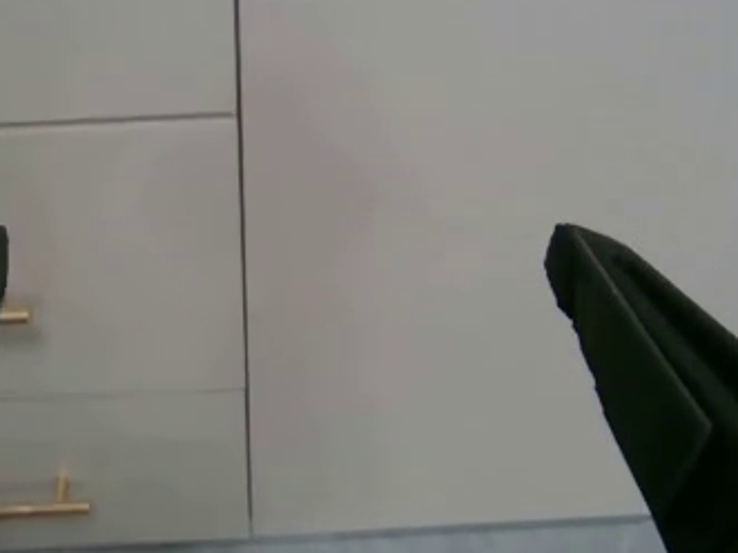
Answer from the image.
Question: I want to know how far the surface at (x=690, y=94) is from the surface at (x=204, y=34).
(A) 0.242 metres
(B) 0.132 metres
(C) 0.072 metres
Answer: A

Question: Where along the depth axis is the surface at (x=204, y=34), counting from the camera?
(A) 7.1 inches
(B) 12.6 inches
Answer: B

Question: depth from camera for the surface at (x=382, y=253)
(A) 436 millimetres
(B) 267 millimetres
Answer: A

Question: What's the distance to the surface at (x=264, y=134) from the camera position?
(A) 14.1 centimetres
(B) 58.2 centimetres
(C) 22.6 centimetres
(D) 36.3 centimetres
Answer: D

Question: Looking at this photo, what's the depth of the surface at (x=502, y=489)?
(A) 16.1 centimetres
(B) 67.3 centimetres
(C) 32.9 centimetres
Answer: B

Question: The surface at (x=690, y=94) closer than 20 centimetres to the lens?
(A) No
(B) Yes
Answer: A

